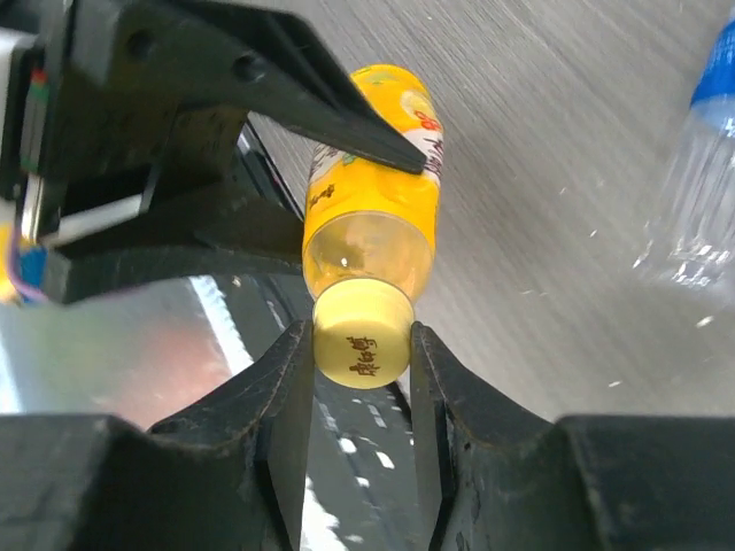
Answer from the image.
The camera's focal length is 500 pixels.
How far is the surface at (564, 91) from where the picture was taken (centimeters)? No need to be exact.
about 33 cm
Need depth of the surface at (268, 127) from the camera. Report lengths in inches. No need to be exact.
about 18 in
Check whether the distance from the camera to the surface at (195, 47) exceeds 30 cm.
no
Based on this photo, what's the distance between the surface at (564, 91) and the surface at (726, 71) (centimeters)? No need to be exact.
about 10 cm
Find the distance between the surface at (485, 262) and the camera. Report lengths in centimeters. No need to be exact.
about 35 cm
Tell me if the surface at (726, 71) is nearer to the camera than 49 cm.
yes
